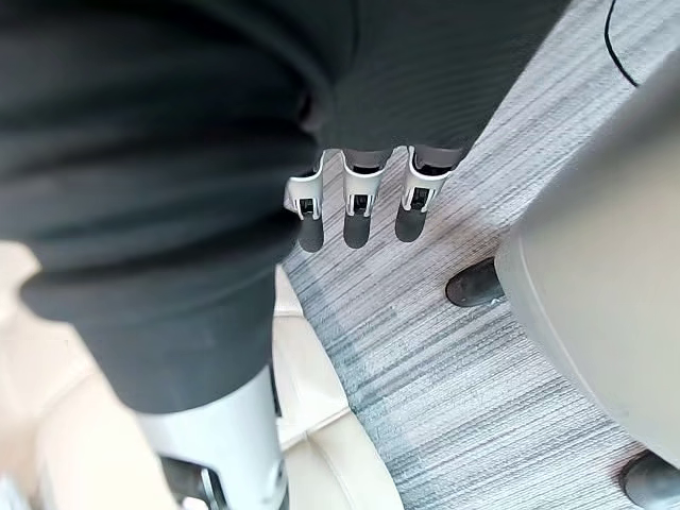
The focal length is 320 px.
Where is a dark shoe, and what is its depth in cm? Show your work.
Position in the image: (475, 284)
Edge pixels: (467, 267), (478, 305)
Apparent span = sqrt((478 - 467)^2 + (305 - 267)^2) = 40 px
Actual span ≈ 6.5 cm
Distance = focal length * actual span / apparent span = 320 * 6.5 / 40 = 52.0 cm
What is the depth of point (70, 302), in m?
0.047
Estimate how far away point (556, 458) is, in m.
0.499
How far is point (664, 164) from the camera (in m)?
0.092
